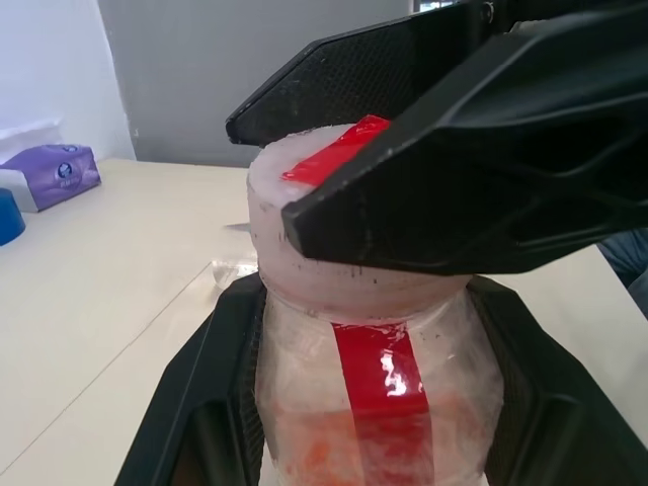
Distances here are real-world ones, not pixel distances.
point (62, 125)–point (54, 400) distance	577 mm
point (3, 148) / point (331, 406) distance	654 mm
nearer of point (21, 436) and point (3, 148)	point (21, 436)
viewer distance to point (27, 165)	529 mm
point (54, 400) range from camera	263 mm
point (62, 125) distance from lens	672 mm
